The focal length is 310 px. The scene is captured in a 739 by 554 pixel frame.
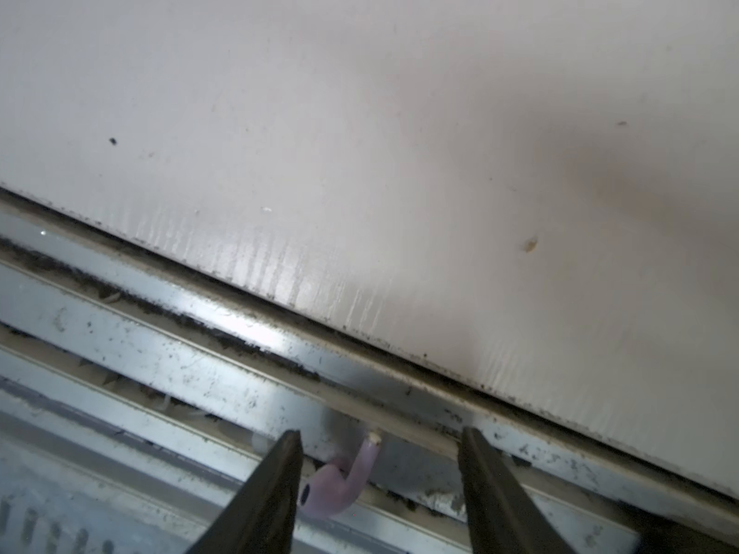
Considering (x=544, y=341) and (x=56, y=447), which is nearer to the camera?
(x=544, y=341)

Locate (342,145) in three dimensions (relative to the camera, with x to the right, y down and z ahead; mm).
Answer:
(-8, -41, 102)

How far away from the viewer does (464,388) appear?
0.375 ft

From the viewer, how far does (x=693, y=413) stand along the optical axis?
10.2 cm

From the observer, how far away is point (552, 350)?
0.10 metres

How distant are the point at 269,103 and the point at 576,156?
10.1cm

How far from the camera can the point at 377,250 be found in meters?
0.11

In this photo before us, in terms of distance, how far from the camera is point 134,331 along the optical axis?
0.12m

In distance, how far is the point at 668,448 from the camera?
0.10 meters

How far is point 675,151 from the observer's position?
92mm

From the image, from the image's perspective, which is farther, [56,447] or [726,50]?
[56,447]

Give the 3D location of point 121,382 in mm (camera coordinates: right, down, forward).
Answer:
(-95, 38, 125)

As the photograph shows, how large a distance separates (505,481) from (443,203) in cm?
7.4

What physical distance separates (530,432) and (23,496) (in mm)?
195

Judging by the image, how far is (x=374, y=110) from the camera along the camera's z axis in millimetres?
100

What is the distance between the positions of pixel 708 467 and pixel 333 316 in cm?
13.9

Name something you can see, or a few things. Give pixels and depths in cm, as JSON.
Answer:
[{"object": "loose lavender earbud", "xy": [339, 484], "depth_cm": 11.1}, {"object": "metal rail", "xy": [167, 345], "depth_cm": 11.7}]
